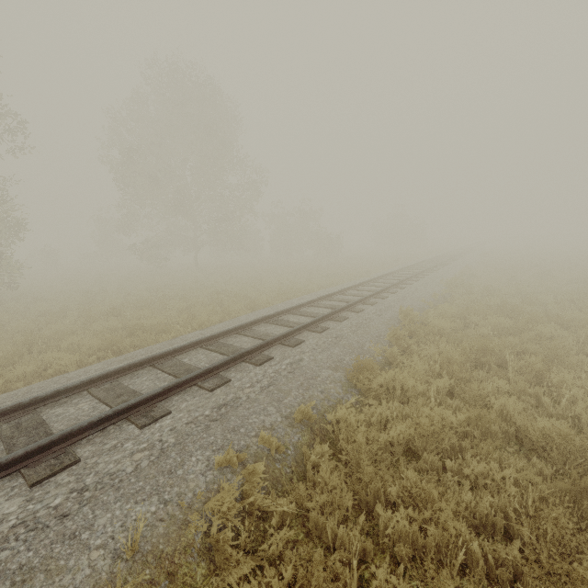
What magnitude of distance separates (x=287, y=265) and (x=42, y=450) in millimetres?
24372

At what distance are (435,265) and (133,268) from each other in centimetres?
2954

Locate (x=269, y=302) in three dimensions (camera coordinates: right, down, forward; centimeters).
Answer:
(-103, 37, 1248)

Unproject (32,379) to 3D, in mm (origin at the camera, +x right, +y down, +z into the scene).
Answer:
(-6258, 2057, 7039)

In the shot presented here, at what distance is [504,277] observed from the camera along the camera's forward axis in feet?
56.3

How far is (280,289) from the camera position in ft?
54.3

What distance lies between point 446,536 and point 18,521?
4289 millimetres

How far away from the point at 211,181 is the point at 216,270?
7.58 metres

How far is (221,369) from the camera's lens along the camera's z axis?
19.4 feet

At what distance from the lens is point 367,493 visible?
140 inches

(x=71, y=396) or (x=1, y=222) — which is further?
(x=1, y=222)

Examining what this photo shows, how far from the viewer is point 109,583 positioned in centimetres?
255

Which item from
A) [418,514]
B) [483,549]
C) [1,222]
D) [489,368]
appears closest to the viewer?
[483,549]

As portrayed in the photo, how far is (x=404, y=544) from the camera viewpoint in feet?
10.2

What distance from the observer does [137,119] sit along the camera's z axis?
77.1 feet

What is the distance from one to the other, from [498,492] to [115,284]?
78.6ft

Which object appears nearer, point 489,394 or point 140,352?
point 489,394

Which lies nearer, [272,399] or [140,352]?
[272,399]

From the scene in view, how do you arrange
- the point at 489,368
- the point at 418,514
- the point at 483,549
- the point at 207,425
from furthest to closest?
the point at 489,368
the point at 207,425
the point at 418,514
the point at 483,549

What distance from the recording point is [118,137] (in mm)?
23844

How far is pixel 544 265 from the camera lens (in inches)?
886
